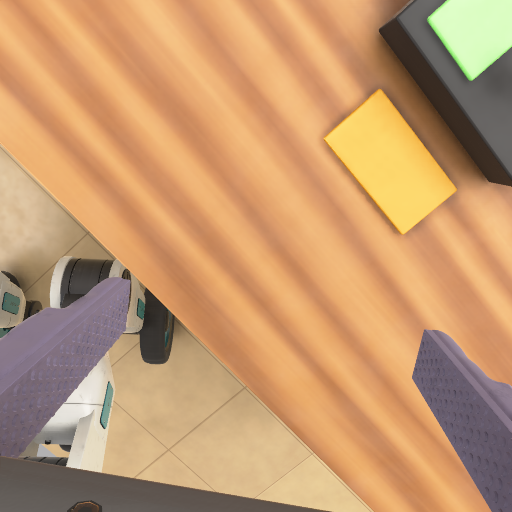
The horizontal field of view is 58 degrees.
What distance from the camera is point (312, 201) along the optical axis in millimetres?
400

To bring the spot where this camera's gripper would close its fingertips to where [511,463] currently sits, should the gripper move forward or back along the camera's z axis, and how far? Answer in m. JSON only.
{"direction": "back", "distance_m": 0.081}

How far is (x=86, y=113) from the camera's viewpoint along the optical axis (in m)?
0.37

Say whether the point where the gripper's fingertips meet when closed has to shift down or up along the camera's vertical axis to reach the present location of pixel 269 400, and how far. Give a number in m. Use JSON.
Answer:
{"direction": "down", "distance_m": 0.107}

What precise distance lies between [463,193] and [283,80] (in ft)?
0.60

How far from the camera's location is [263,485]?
140.5 centimetres

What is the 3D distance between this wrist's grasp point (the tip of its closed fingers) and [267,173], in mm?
213

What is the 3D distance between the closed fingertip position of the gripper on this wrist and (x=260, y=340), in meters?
0.23

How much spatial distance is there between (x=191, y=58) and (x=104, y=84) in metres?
0.07

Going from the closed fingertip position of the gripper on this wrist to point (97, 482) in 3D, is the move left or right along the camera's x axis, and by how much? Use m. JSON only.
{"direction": "left", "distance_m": 0.031}

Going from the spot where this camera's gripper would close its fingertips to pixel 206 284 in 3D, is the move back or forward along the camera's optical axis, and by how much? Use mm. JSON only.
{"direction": "forward", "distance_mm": 210}

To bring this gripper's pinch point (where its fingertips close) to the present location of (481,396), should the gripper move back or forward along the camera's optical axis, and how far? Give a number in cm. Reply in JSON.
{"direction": "back", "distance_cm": 5.9}

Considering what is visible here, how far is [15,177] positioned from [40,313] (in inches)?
44.76

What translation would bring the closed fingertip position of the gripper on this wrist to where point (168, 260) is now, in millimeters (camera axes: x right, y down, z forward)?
(-84, -28, 203)

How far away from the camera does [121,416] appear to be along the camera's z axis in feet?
4.34

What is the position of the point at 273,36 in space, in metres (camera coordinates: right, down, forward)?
(0.014, -0.172, 0.365)

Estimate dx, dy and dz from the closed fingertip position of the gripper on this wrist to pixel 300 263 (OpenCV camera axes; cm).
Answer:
(3.2, -2.6, 20.8)

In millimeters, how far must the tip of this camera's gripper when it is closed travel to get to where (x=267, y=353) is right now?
237

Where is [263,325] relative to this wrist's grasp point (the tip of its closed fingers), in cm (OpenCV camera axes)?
(0.0, 3.2, 22.2)

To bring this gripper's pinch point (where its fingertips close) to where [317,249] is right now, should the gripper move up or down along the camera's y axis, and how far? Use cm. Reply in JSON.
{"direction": "up", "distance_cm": 3.8}
